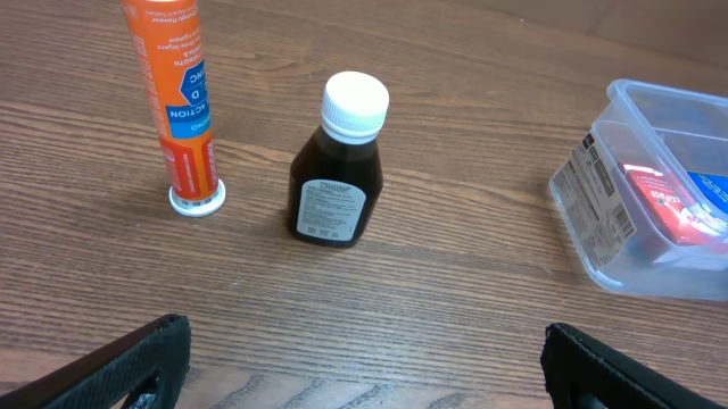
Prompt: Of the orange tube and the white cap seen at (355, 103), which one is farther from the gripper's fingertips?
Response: the orange tube

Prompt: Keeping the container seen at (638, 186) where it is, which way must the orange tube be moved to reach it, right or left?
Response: right

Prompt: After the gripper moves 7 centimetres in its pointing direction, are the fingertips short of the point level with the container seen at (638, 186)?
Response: yes

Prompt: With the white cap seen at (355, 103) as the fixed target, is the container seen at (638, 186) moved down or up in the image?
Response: up

